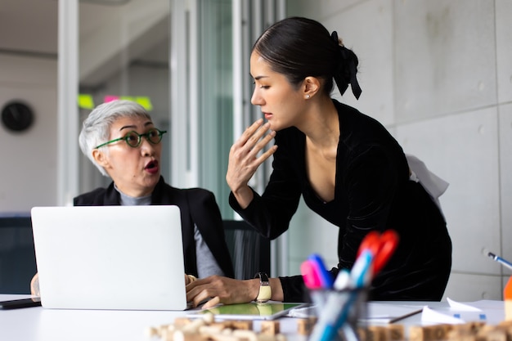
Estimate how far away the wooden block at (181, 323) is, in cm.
121.5
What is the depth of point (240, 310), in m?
1.455
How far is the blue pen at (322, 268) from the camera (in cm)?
88.9
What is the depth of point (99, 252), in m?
1.556
